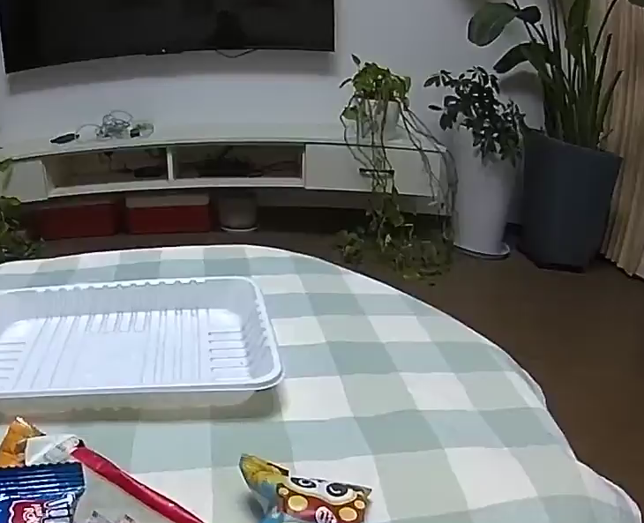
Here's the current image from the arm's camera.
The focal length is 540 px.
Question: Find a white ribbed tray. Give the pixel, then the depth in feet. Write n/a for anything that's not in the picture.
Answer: [112, 348], 1.5 feet

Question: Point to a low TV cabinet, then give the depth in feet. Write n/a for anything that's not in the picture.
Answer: [191, 163], 6.9 feet

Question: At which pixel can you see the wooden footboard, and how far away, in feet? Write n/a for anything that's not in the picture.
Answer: n/a

